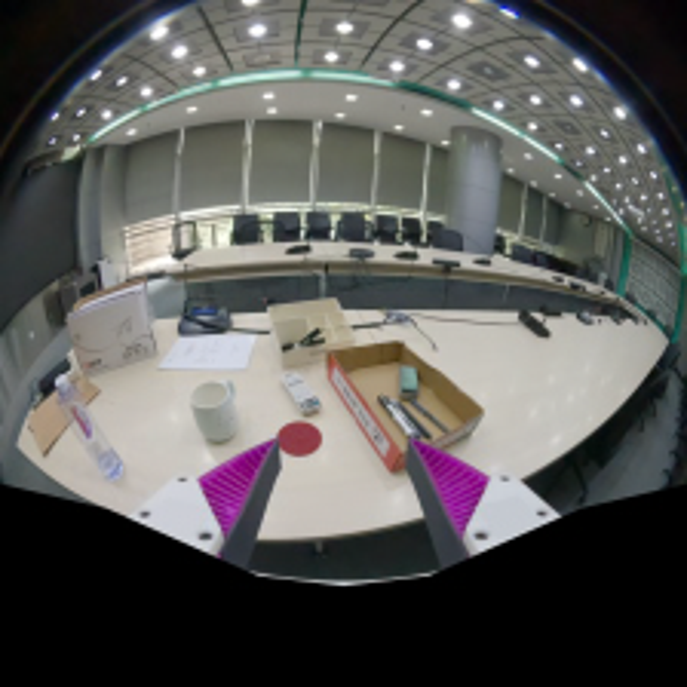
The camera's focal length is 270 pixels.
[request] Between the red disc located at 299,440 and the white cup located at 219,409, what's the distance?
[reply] 17.0 centimeters
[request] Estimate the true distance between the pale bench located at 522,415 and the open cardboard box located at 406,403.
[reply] 33.5 centimeters
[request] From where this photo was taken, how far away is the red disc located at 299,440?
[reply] 50.8 centimeters
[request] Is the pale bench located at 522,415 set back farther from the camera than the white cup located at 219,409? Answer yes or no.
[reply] yes
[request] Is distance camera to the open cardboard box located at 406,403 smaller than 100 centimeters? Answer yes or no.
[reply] yes
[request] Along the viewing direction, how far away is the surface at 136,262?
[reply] 406.1 centimeters
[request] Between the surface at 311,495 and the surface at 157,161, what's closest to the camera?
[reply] the surface at 311,495
